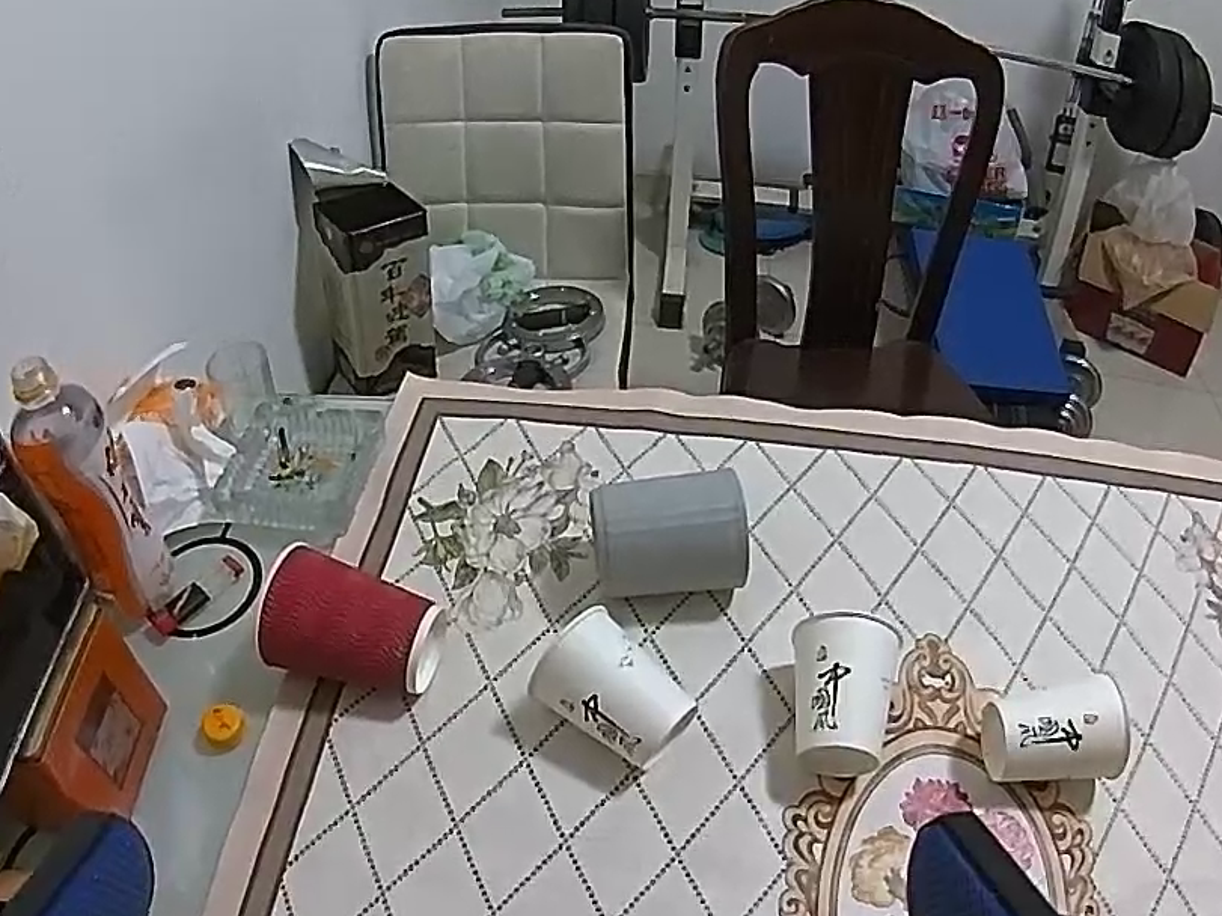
<question>How broad is the grey cup located at (662, 535)? (in inches)</question>
<answer>Around 4.1 inches.</answer>
<question>How far apart, point to point, are the bottle located at (67, 454) and the red ribbed paper cup located at (335, 622)? (in inches)</question>
<answer>Around 8.4 inches.</answer>
<question>Compute the depth of the bottle located at (67, 454) in camera coordinates. (in inches)</question>
<answer>Around 22.1 inches.</answer>
<question>How far does the camera sit from the grey cup located at (662, 535)? (in inches)</question>
<answer>Around 24.4 inches.</answer>
